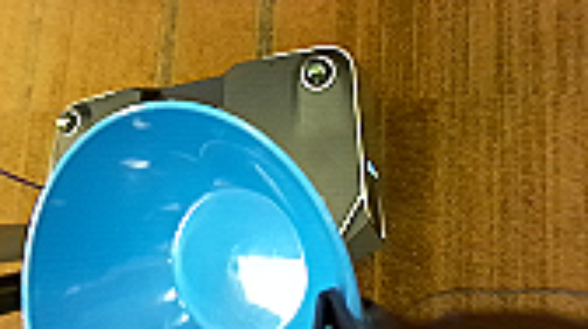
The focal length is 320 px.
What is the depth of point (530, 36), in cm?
64.8
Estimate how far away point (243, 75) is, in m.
0.524
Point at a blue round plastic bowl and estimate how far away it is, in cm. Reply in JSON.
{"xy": [183, 239], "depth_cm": 19.8}
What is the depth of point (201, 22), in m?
0.925
